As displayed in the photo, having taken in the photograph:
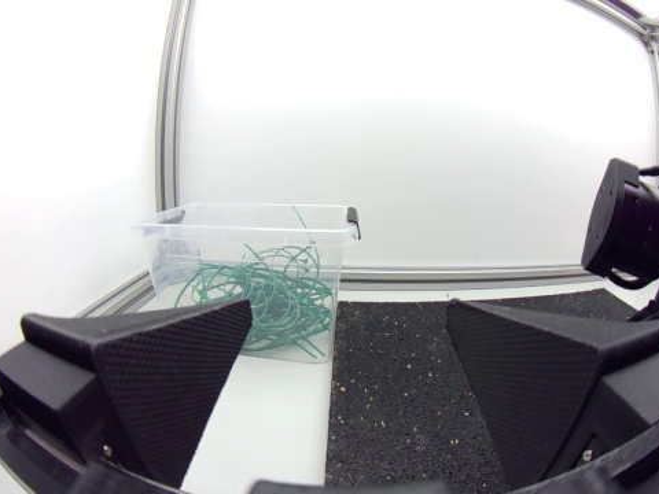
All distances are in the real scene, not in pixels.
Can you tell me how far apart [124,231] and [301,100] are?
42.1 centimetres

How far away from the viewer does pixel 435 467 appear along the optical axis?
20.1 cm

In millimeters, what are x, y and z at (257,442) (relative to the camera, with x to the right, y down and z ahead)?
(-69, 183, 244)

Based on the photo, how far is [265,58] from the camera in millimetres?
539

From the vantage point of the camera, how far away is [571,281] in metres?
0.58

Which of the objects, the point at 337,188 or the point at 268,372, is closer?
the point at 268,372

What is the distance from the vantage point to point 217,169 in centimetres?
60.7

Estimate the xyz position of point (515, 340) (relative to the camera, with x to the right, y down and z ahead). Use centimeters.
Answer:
(4.6, 2.5, 6.6)

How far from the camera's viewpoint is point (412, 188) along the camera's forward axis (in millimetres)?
595

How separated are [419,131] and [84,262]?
0.65m

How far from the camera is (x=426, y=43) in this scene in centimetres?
51.0

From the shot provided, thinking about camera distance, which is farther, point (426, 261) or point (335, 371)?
point (426, 261)

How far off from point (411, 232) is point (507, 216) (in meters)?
0.22

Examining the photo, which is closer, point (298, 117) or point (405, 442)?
point (405, 442)

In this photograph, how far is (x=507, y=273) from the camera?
0.59 meters

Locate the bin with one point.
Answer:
(197, 218)

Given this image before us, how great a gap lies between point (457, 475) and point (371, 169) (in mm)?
528

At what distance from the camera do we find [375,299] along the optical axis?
1.846 ft
